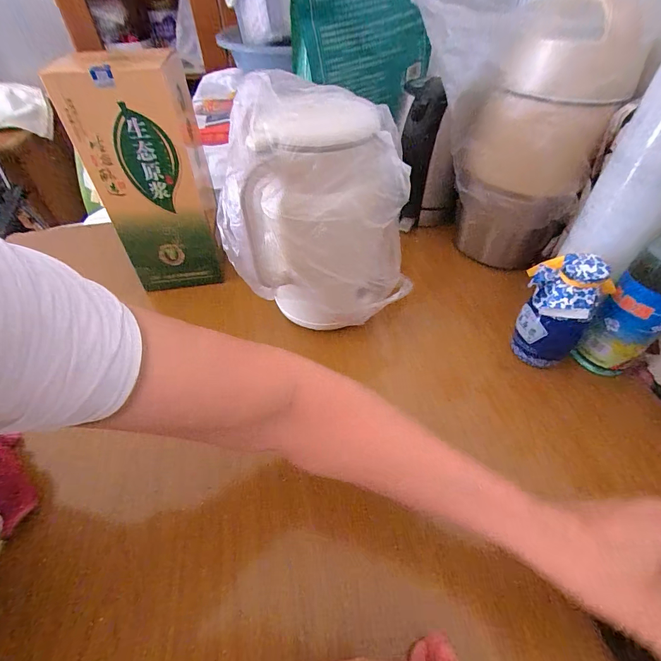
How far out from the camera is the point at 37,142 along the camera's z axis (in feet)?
4.546

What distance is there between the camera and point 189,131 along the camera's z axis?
18.82 inches

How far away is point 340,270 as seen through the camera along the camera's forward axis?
0.389 metres

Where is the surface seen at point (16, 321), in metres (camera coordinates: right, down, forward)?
(-0.136, -0.004, 0.155)

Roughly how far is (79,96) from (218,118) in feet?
1.290

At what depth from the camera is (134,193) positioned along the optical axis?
0.453 metres

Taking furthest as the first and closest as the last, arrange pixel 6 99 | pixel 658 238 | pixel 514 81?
pixel 6 99
pixel 514 81
pixel 658 238

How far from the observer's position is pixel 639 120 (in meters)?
0.314

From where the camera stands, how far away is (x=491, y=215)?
0.525 metres

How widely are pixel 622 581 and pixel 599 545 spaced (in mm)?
18

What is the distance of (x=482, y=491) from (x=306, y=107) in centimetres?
35.3

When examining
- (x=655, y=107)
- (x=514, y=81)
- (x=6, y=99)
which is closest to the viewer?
(x=655, y=107)

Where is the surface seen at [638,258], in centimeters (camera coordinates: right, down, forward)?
(30.7, -7.2, 35.7)

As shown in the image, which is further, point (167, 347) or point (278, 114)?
point (278, 114)

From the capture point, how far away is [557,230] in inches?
19.70

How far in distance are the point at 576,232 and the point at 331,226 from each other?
0.273 metres

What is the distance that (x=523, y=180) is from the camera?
1.530 ft

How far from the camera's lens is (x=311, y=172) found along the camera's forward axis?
1.074 feet

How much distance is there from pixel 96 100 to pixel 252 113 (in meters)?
0.193

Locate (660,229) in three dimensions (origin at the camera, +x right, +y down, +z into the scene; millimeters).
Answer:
(312, -96, 340)

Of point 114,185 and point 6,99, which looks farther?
point 6,99

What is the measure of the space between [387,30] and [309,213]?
1.746 feet

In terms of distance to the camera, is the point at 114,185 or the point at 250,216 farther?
the point at 114,185
